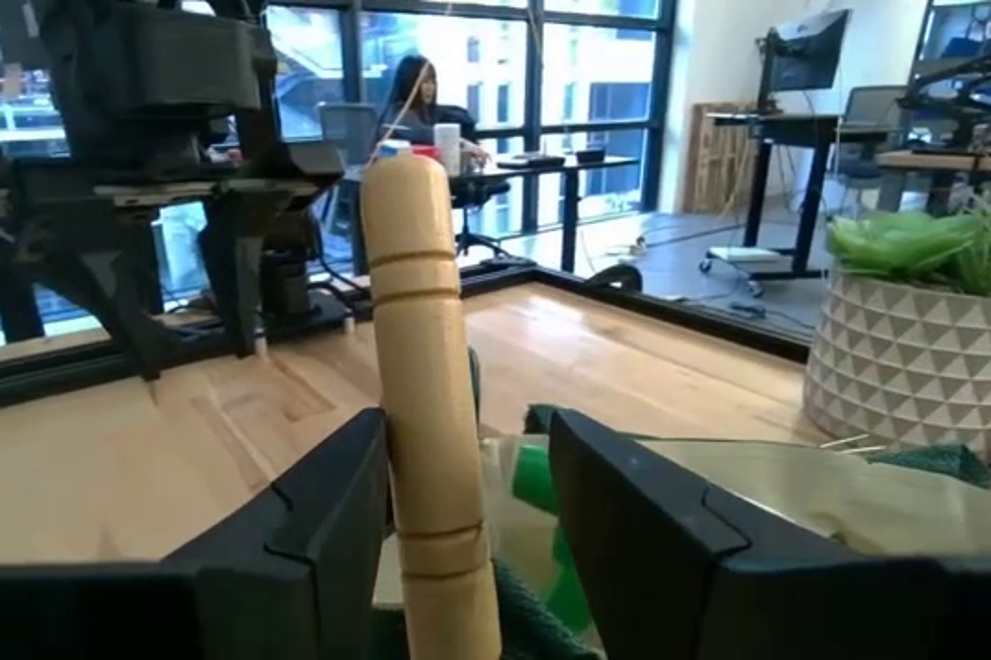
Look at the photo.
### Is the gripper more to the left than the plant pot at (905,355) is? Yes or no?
Yes.

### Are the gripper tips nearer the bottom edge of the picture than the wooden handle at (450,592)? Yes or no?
No.

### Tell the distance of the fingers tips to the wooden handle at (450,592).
2.8 centimetres.

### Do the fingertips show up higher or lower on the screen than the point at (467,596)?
Higher.

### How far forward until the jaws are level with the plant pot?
27.3 centimetres.

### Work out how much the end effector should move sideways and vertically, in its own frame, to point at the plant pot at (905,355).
31.6 centimetres to the right / 10.2 centimetres down.

